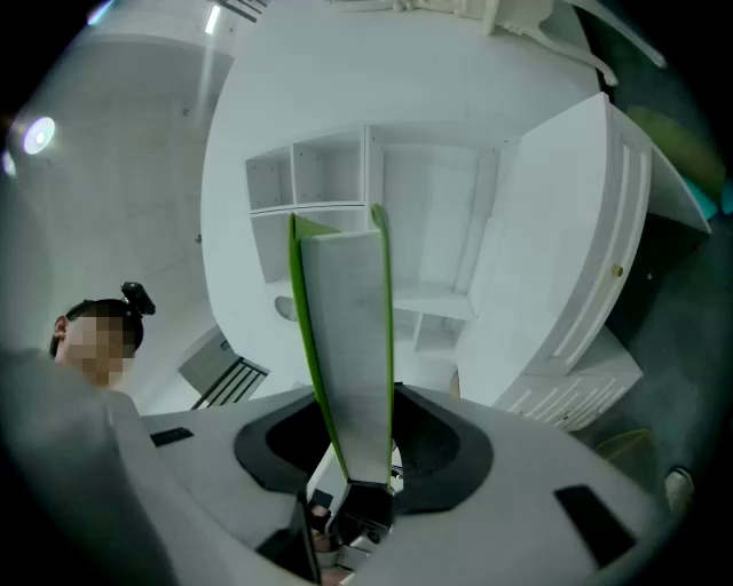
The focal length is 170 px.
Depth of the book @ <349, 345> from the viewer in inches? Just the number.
3.1
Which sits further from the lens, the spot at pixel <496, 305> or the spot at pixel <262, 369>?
spot at pixel <262, 369>
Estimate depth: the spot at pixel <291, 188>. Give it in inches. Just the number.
33.5
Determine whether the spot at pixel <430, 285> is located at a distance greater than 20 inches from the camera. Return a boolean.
true
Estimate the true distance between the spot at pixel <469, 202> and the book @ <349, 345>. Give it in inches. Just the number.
34.0
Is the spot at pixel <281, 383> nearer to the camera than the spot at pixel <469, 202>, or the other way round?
spot at pixel <469, 202>
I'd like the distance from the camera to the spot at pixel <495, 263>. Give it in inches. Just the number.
22.2
